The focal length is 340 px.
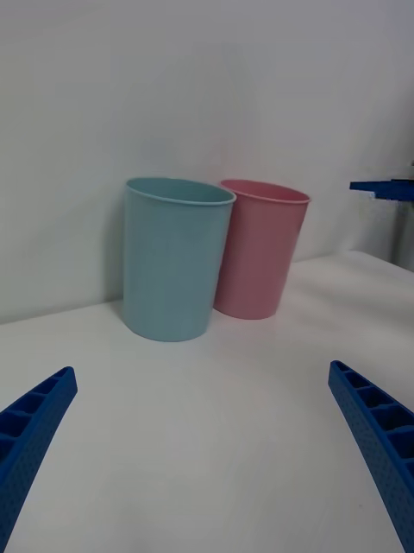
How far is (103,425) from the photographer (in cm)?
35.4

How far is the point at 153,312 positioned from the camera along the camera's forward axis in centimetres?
49.0

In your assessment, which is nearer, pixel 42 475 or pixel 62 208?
pixel 42 475

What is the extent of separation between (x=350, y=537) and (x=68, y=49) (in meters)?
0.609

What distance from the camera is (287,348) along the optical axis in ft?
1.737

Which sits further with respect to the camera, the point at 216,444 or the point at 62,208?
the point at 62,208

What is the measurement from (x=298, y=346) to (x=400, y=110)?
778mm

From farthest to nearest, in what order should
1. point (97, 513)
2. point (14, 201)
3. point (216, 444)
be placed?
point (14, 201) > point (216, 444) > point (97, 513)

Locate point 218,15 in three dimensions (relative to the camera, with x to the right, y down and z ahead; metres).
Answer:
(0.020, -0.410, 0.526)

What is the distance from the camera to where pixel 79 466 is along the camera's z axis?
1.013 ft

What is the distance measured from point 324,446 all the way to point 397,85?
92.2cm

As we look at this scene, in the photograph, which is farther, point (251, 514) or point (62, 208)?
point (62, 208)

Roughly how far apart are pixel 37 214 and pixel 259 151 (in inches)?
16.93

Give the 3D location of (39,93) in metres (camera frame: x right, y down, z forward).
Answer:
(-0.215, -0.238, 0.433)

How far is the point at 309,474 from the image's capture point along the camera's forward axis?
329 millimetres

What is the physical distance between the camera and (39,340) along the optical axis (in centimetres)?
47.2

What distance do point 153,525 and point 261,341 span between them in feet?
1.033

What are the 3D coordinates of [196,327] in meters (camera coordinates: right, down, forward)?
(-0.015, 0.076, 0.520)

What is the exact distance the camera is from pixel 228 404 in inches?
15.83

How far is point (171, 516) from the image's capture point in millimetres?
278

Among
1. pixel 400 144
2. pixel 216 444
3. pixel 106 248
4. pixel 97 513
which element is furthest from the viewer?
pixel 400 144

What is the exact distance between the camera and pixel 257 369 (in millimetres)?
475

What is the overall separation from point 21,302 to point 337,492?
477 mm
